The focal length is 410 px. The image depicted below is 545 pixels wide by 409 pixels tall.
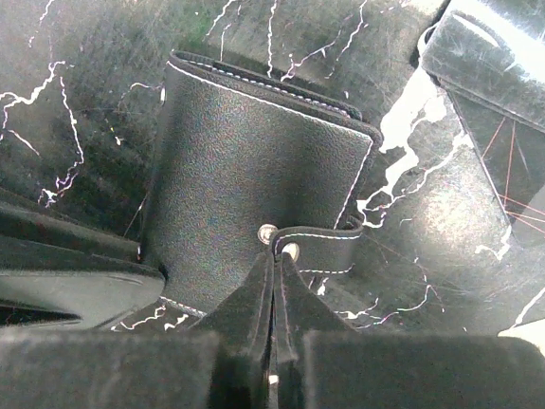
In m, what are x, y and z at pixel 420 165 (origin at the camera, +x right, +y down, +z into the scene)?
(0.055, -0.014, 0.151)

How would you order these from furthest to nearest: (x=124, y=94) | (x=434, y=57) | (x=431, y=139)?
(x=124, y=94) → (x=431, y=139) → (x=434, y=57)

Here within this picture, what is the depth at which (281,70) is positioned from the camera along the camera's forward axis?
0.488ft

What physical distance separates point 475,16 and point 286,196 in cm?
8.1

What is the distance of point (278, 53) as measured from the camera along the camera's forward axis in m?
0.15

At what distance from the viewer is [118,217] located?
192 millimetres

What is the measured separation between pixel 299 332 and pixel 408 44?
10.5 cm

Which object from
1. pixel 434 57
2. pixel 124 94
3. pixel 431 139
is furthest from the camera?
pixel 124 94

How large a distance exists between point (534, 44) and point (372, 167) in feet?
0.21

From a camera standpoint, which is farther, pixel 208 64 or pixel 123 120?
pixel 123 120

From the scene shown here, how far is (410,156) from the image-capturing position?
5.91 inches

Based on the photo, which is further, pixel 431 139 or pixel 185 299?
pixel 185 299

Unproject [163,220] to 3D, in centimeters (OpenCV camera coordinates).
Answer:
(-4.4, 0.7, 16.8)

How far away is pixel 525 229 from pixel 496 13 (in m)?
0.08

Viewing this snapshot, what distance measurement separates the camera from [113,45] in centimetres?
16.0

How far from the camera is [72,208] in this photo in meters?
0.20

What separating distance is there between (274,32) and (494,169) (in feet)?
0.30

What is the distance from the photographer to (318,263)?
0.15 meters

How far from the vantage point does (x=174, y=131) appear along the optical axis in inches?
5.89

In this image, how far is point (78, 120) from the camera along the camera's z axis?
17.7 cm

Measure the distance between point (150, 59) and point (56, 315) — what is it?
0.332 feet

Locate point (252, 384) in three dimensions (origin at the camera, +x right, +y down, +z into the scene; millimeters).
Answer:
(-2, 21, 48)

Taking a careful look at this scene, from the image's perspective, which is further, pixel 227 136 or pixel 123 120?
pixel 123 120
